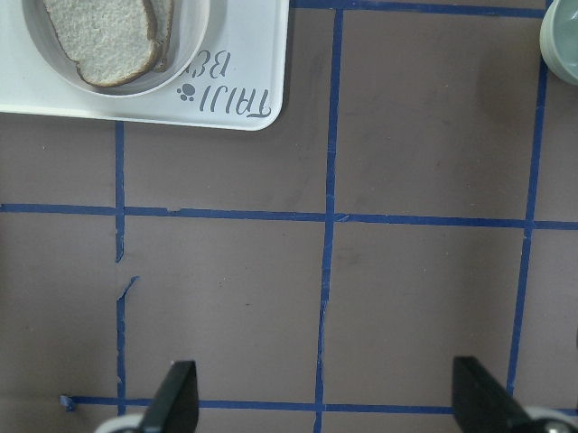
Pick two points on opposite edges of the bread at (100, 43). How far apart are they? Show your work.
True size ≈ 10.3 cm
Endpoints: (60, 43), (157, 43)
Size in pixels = 157 - 60 = 97 px
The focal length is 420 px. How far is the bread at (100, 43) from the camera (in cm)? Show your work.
Depth = focal length * true size / size in pixels = 420 * 10.3 / 97 = 44.6 cm
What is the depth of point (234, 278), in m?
0.503
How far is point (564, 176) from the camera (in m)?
0.494
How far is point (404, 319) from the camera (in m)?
0.514
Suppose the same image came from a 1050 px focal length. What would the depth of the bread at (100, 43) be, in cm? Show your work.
Depth = focal length * true size / size in pixels = 1050 * 10.3 / 97 = 111.5 cm
